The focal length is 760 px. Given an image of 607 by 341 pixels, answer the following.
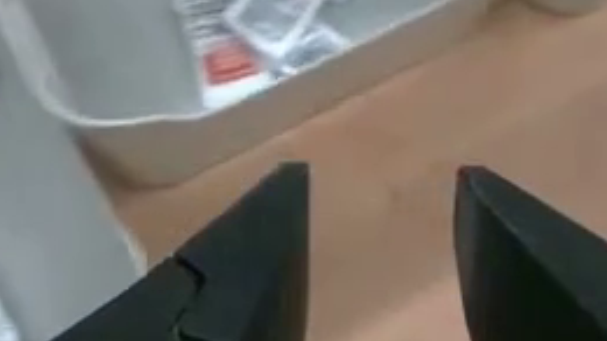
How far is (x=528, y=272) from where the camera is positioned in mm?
79

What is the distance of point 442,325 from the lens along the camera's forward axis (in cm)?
28.2

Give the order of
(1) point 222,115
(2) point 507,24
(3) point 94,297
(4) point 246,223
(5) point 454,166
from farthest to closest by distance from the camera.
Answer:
1. (2) point 507,24
2. (5) point 454,166
3. (3) point 94,297
4. (1) point 222,115
5. (4) point 246,223

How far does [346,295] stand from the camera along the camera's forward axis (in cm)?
28.5

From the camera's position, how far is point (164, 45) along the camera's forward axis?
31.5 cm

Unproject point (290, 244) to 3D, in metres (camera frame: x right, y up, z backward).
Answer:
(-0.001, -0.008, -0.082)

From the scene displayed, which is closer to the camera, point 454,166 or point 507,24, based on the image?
point 454,166

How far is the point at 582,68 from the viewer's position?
32.1cm

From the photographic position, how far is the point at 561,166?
0.305 m

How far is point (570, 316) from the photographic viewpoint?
0.232 feet

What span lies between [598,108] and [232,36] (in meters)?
0.157

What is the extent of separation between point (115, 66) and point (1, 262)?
0.087m

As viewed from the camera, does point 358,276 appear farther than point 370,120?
No

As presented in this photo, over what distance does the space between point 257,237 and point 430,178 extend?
22.7 centimetres

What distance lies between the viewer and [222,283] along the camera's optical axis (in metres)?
0.072

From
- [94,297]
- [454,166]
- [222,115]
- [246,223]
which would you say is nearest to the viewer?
[246,223]

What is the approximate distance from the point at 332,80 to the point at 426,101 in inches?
2.10

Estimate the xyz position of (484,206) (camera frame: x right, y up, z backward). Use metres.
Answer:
(0.022, -0.004, -0.092)

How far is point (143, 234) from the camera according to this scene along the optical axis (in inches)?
11.47

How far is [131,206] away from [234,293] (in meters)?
0.233

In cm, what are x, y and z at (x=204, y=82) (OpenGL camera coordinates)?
(-4.1, 3.6, -30.9)

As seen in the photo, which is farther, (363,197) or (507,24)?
(507,24)
